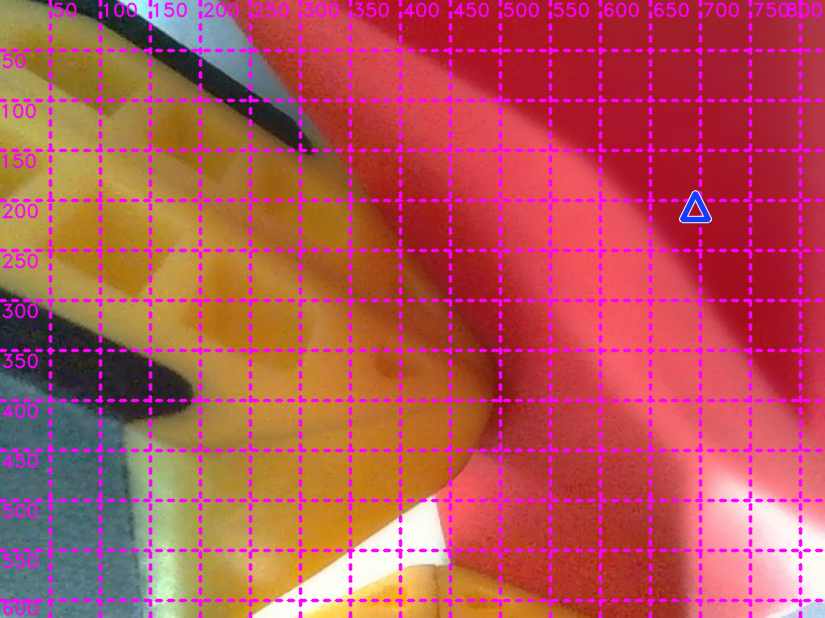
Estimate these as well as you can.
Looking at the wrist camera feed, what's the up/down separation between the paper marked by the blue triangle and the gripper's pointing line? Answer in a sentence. On the wrist cam picture, the paper marked by the blue triangle is away from where the fingers aim, vertically, by 61 mm up.
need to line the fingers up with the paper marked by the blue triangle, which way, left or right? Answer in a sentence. Horizontally, the paper marked by the blue triangle is offset from the gripper to the right.
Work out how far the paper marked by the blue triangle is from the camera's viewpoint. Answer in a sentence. The paper marked by the blue triangle appears at a camera distance of 51 mm.
